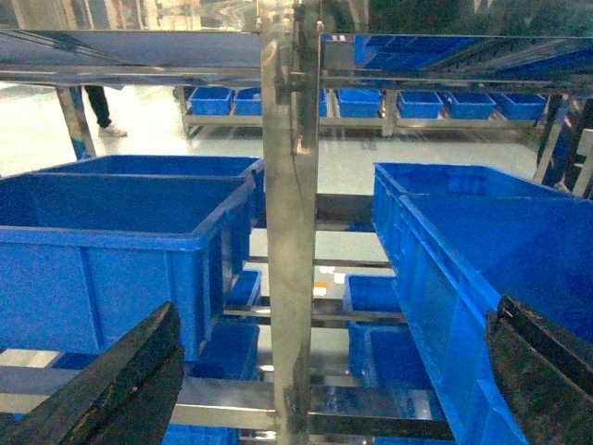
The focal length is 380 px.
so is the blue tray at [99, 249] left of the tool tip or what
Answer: yes
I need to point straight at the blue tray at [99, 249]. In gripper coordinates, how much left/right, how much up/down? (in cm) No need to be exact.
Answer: 24cm left, then 16cm down
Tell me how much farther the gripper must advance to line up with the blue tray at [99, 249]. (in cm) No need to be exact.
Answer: about 28cm
